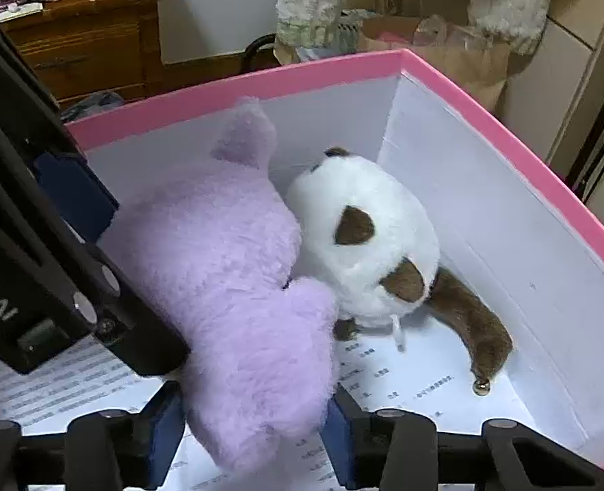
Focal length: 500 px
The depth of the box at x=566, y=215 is 0.19 meters.
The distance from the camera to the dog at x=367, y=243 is 0.22 meters.
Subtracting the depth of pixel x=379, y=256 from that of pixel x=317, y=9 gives 0.62 meters.
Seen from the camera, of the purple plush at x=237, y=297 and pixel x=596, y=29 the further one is pixel x=596, y=29.
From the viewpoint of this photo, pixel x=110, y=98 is 0.96 meters away.
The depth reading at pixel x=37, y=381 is 0.22 meters.
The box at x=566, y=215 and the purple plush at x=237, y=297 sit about 0.14 meters from each other.
